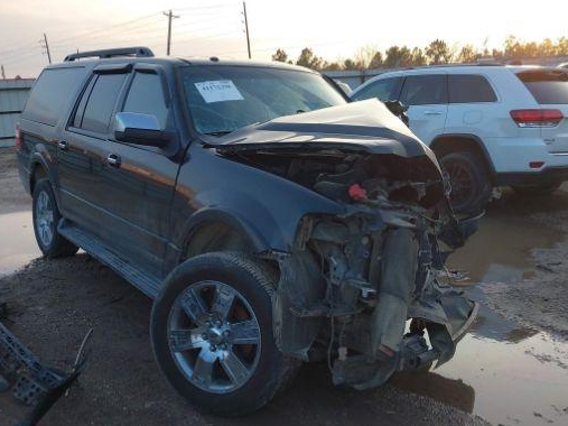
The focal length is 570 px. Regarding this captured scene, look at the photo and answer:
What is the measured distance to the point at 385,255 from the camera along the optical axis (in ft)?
9.20

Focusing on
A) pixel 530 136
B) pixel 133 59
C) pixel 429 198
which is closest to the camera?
pixel 429 198

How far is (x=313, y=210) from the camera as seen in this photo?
9.10 ft

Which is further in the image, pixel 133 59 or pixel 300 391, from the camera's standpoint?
pixel 133 59

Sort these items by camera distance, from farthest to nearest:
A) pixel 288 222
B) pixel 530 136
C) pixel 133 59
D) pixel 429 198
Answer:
1. pixel 530 136
2. pixel 133 59
3. pixel 429 198
4. pixel 288 222

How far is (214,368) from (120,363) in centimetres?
91

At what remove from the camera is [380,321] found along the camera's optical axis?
2.69 meters

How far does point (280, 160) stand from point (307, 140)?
1.09 feet

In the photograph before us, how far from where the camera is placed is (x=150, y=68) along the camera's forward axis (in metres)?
4.20

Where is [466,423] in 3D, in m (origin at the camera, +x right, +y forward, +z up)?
(0.97, 3.09, -1.11)

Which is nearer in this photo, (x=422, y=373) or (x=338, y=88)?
(x=422, y=373)

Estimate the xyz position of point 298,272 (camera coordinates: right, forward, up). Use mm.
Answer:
(68, 2712, -283)

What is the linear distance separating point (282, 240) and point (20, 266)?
4.01m

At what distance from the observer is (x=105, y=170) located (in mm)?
4361

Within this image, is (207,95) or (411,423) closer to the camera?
(411,423)

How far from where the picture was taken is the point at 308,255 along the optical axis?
2.82 metres

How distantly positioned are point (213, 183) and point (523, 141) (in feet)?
16.5

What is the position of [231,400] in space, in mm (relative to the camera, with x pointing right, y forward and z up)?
(-271, 2936, -966)

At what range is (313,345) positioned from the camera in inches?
112

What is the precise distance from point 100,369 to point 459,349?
2.40m

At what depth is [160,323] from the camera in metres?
3.19

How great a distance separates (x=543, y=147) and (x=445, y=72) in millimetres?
1722

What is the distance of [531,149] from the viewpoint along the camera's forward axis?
703 cm
